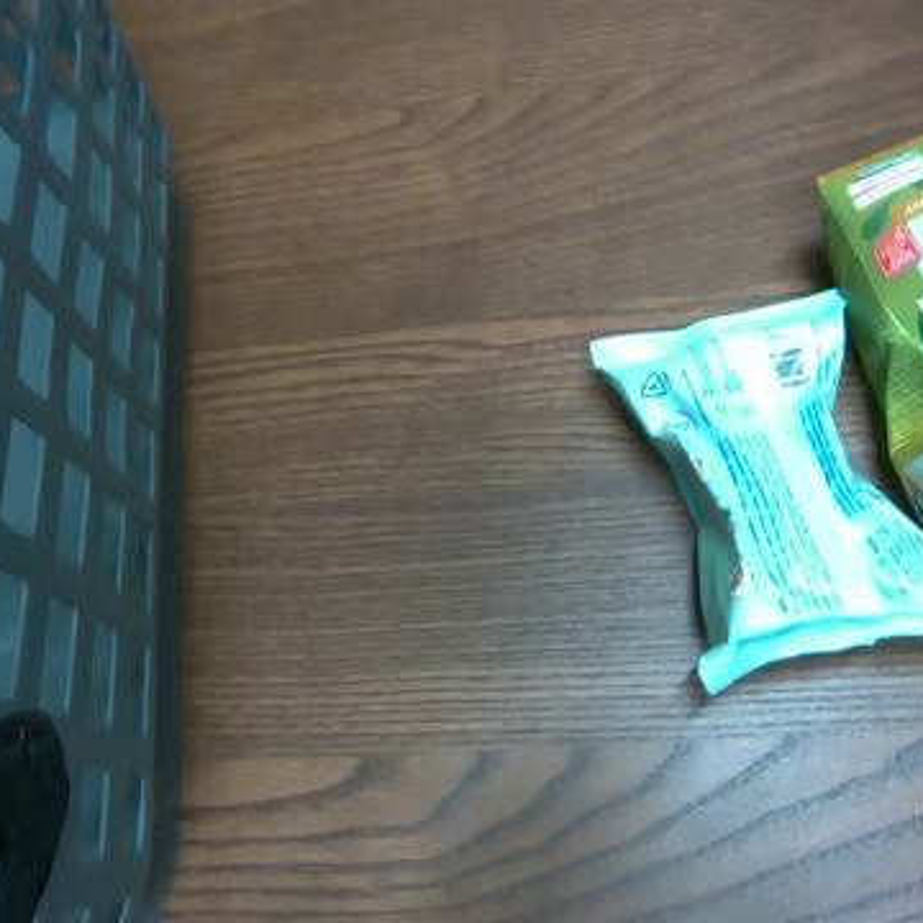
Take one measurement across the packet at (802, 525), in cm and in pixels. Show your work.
Actual span ≈ 11.3 cm
Edges: (732, 316), (844, 647)
Span in the image = √((844 - 732)² + (647 - 316)²) = 349 px
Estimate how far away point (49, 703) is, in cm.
18.7
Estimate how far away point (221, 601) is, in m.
0.300
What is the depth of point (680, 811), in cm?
25.0
